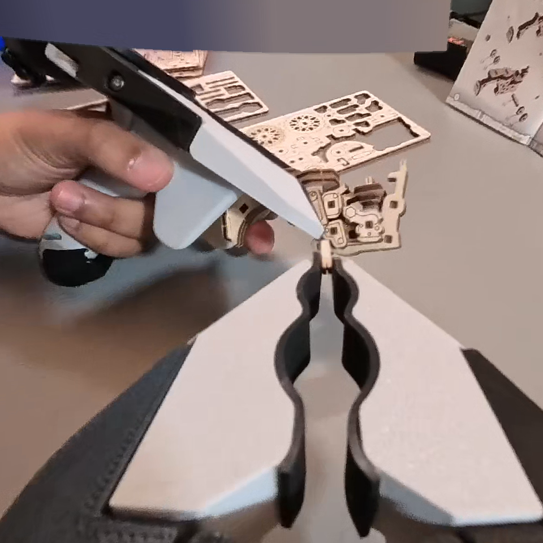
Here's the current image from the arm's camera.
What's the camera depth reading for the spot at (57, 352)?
24.0 centimetres
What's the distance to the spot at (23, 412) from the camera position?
21.8 centimetres
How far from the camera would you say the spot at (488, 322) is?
22.0 centimetres
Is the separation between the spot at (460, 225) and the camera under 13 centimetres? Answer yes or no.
no
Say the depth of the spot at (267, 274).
26.2 centimetres
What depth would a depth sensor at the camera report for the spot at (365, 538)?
15.9 centimetres
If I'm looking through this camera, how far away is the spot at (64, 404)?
21.9 centimetres
